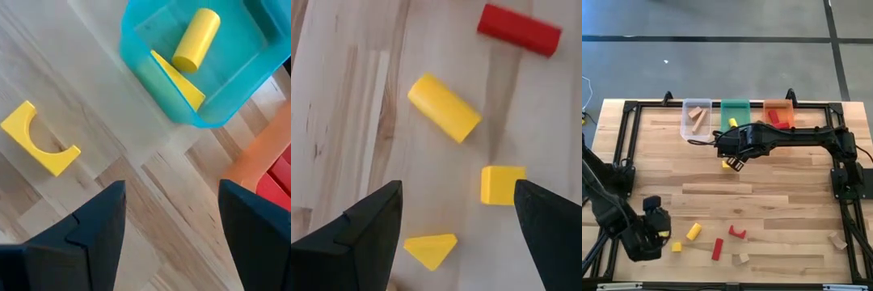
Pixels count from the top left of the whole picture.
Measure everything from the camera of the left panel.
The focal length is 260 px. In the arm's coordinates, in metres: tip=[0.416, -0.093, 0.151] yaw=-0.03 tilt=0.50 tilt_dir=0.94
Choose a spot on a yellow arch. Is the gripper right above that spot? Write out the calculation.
Yellow arch: at (17, 125)
Spot straight below the gripper: (113, 172)
Error right in the picture ≈ -0.083 m
Error up in the picture ≈ 0.040 m
Picture right, in the arm's axes = (cos(yaw), sin(yaw)) = (cos(-0.03), sin(-0.03)) = (1.000, -0.030)
Picture up, in the arm's axes = (-sin(yaw), cos(yaw)) = (0.030, 1.000)
Move = error right × picture right + error up × picture up = -0.083 × (1.000, -0.030) + 0.040 × (0.030, 1.000) = (-0.082, 0.042) m
Target = tip + move = (0.416, -0.093) + (-0.082, 0.042) = (0.334, -0.051) m
Length of the move = √((-0.082)² + 0.042²) = 0.092 m
Lined up (within 0.02 m)? 0.092 ≥ 0.02, so no
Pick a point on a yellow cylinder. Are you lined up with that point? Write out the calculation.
Yellow cylinder: at (195, 39)
Spot straight below the gripper: (113, 172)
Error right in the picture ≈ 0.075 m
Error up in the picture ≈ 0.133 m
Picture right, in the arm's axes = (cos(yaw), sin(yaw)) = (cos(-0.03), sin(-0.03)) = (1.000, -0.030)
Picture up, in the arm's axes = (-sin(yaw), cos(yaw)) = (0.030, 1.000)
Move = error right × picture right + error up × picture up = 0.075 × (1.000, -0.030) + 0.133 × (0.030, 1.000) = (0.079, 0.131) m
Target = tip + move = (0.416, -0.093) + (0.079, 0.131) = (0.495, 0.038) m
Length of the move = √(0.079² + 0.131²) = 0.153 m
Lined up (within 0.02 m)? 0.153 ≥ 0.02, so no
